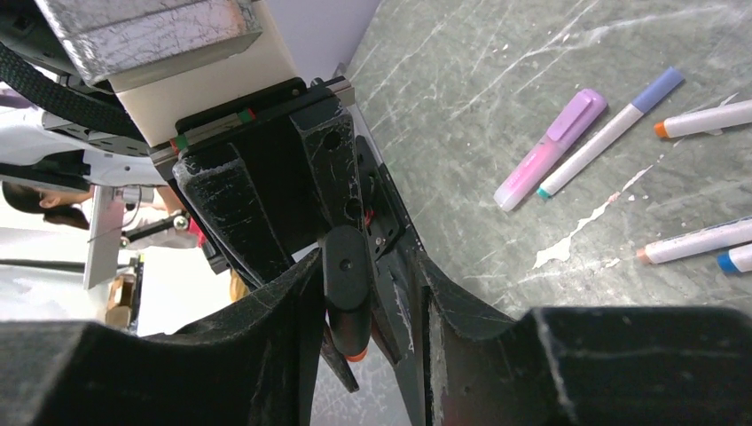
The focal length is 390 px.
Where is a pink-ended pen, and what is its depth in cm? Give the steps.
Pixel: (586, 106)
Endpoints: (498, 204), (597, 93)
Size in the image = sqrt((597 - 498)^2 + (204 - 93)^2) = 149 px
Physical size: about 11.6 cm
Distance = focal length * physical size / size in the image = 390 * 11.6 / 149 = 30.4 cm
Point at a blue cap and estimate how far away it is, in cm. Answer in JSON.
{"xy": [664, 84], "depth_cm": 25.4}
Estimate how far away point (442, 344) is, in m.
0.082
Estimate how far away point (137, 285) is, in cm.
281.5
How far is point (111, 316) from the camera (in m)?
2.662
